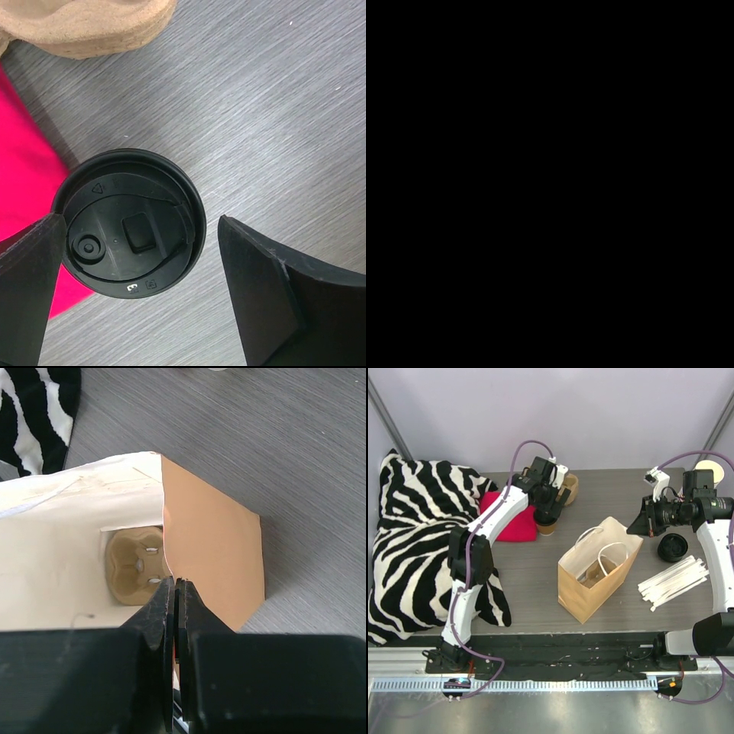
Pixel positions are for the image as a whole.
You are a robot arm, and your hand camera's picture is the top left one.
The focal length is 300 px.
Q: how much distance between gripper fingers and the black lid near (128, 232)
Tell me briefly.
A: The black lid near (128, 232) is located 1.0 cm from the end effector's fingertips.
